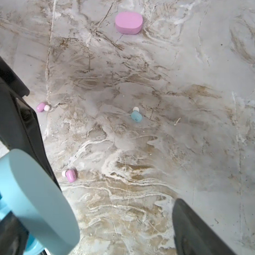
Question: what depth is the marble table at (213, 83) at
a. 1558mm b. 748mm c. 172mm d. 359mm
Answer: d. 359mm

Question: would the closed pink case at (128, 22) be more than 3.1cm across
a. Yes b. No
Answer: a. Yes

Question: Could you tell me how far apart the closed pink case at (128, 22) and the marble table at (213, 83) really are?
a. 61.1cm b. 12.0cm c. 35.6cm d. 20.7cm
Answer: d. 20.7cm

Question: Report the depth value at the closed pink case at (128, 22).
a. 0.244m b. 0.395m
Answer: b. 0.395m

